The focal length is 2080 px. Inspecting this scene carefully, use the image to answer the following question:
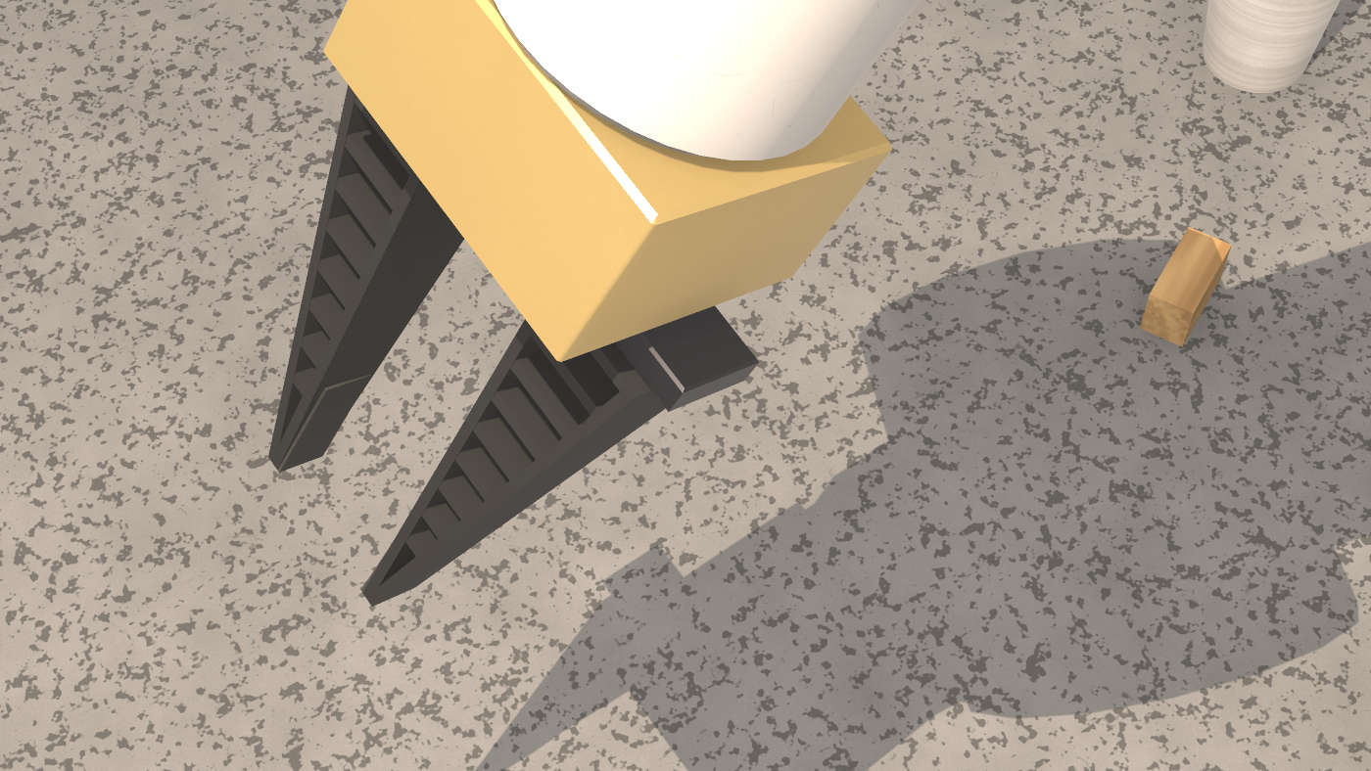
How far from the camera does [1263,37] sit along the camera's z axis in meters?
0.893

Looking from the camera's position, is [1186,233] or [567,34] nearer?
[567,34]

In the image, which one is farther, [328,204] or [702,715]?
[702,715]

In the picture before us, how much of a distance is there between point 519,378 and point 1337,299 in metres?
0.597

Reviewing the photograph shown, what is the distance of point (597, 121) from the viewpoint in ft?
0.973

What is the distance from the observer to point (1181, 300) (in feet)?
2.734

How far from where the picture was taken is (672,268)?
30.9cm

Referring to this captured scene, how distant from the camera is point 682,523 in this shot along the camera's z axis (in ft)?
2.646

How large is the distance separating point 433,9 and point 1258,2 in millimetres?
641

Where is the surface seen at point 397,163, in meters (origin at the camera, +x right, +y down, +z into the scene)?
(-0.050, -0.038, 0.360)

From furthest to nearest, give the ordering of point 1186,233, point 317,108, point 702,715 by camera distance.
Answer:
point 317,108 > point 1186,233 > point 702,715

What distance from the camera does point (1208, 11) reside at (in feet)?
3.005

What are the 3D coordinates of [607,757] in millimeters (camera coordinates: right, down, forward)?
(-28, 135, 752)

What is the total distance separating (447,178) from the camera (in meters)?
0.317

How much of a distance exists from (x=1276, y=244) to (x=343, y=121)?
1.987 feet

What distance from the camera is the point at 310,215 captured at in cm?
89.5

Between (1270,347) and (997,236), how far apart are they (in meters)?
0.122
